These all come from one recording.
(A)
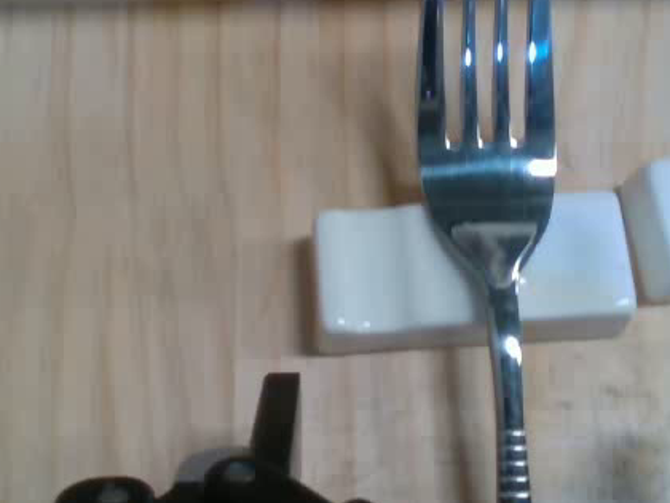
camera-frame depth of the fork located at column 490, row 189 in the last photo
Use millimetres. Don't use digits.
two hundred twenty-seven millimetres
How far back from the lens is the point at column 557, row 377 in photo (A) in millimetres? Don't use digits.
two hundred thirty-five millimetres
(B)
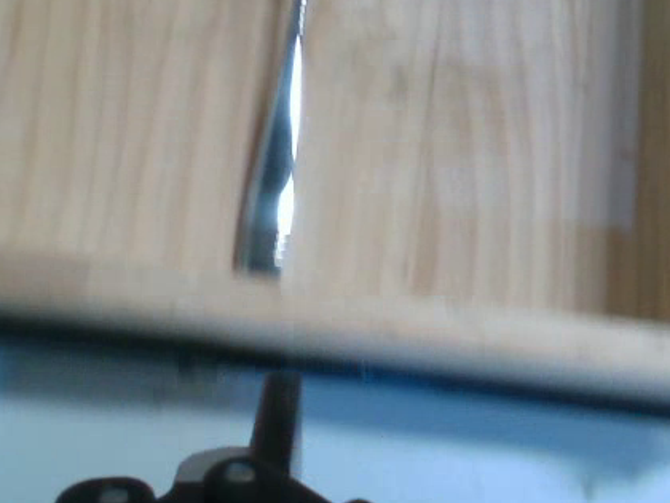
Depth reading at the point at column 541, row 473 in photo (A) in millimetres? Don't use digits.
two hundred twenty-eight millimetres
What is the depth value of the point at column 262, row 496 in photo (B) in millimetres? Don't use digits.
one hundred twenty-five millimetres
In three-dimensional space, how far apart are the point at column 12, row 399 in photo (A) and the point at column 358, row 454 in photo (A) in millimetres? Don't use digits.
eighty-four millimetres
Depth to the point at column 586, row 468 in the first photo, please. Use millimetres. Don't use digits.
two hundred twenty-eight millimetres
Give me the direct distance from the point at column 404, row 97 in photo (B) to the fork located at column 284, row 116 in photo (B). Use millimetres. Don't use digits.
fifty-four millimetres
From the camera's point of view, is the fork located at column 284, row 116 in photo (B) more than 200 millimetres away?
yes
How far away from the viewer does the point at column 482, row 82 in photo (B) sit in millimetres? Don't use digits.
four hundred twenty-three millimetres
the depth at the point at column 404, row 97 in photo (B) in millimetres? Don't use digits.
four hundred seventeen millimetres
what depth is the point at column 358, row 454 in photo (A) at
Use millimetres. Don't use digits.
two hundred twenty-nine millimetres
